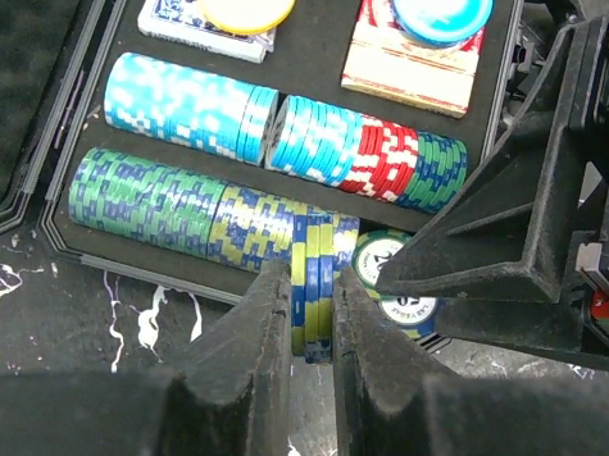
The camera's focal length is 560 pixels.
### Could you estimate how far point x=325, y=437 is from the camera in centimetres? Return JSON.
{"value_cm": 30.8}

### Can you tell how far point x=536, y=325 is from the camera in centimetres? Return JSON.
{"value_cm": 21.4}

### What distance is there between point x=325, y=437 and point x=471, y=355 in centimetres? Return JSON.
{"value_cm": 9.4}

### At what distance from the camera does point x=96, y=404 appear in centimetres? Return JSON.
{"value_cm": 3.4}

